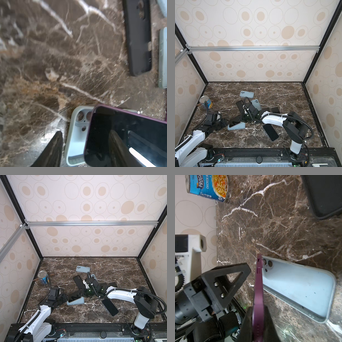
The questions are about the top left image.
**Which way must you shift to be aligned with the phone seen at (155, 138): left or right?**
right

